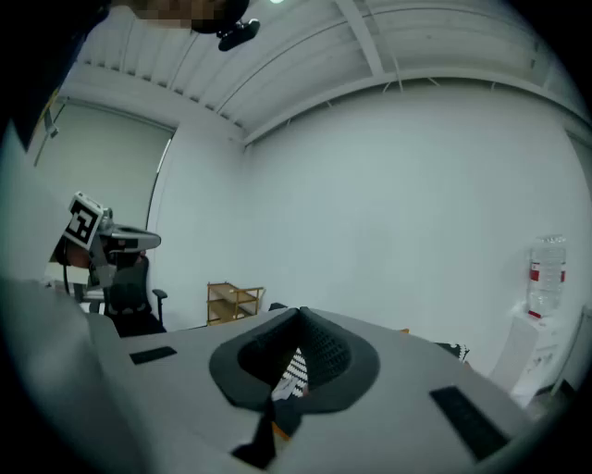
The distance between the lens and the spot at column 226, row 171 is 6.1 feet.
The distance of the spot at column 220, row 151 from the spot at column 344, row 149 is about 5.8 feet.
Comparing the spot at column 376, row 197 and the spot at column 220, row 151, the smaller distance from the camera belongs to the spot at column 376, row 197.
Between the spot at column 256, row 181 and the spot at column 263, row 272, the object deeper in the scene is the spot at column 256, row 181.
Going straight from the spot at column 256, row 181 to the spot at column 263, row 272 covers 4.0 feet.
